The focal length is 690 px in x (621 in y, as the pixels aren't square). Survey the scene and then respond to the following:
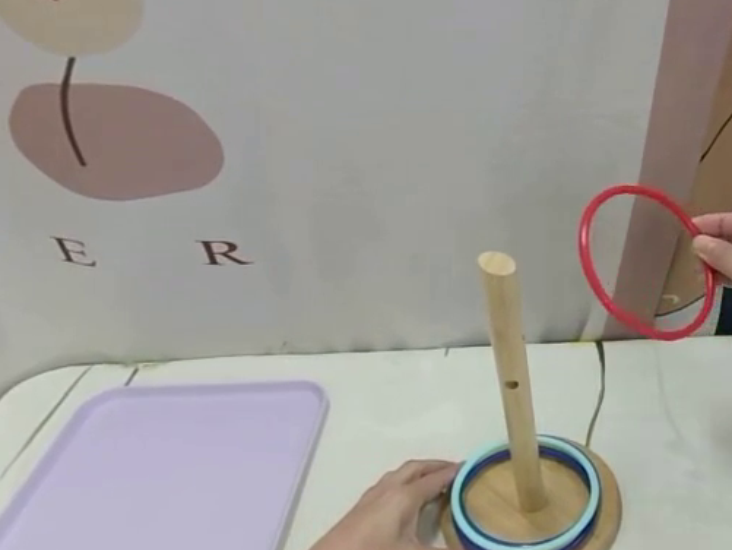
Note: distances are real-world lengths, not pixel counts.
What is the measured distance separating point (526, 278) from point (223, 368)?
308 mm

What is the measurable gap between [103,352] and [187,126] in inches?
11.52

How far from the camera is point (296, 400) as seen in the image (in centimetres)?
67.4

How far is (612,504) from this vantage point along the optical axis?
50.6 cm

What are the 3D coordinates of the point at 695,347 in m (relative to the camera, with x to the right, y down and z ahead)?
(0.313, 0.081, 0.619)

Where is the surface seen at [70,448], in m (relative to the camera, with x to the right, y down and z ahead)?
(-0.226, 0.157, 0.673)

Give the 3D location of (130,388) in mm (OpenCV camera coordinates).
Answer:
(-203, 115, 739)

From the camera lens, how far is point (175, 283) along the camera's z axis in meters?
0.69

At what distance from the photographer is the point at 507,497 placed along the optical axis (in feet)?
1.75

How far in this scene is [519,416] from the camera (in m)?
0.44

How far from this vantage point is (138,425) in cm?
67.6

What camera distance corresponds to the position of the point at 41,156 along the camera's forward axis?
0.62 meters

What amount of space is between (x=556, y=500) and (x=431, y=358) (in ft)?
0.70

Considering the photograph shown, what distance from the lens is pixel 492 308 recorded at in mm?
377

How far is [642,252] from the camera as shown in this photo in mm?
574

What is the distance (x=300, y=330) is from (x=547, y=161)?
309 millimetres
